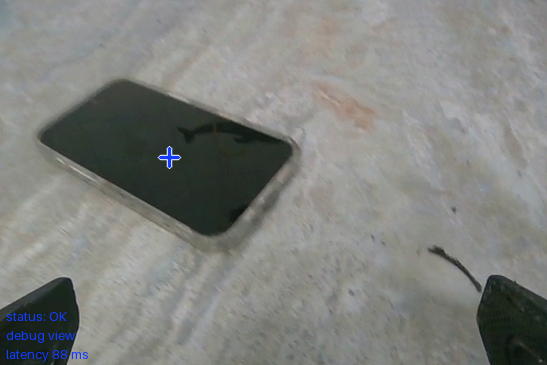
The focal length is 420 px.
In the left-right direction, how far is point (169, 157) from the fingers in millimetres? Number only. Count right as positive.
-58
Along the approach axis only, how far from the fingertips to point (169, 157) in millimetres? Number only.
127
